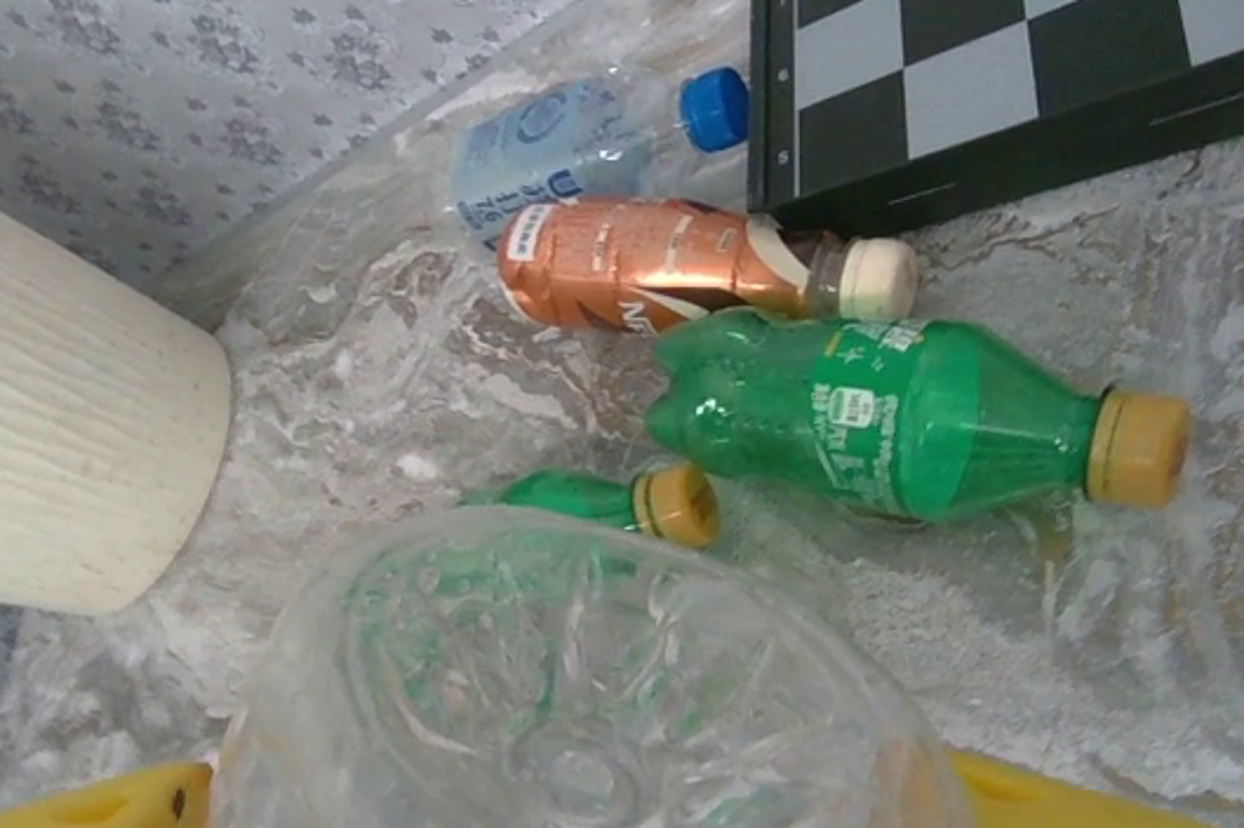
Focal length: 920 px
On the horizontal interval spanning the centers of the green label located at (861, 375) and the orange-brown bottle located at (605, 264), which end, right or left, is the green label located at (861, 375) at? right
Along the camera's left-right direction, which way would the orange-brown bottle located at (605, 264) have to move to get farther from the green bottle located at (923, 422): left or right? left
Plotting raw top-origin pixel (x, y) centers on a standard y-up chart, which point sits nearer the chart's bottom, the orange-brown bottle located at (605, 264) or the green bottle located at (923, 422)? the orange-brown bottle
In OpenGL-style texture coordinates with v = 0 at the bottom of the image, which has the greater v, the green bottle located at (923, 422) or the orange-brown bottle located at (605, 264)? the orange-brown bottle
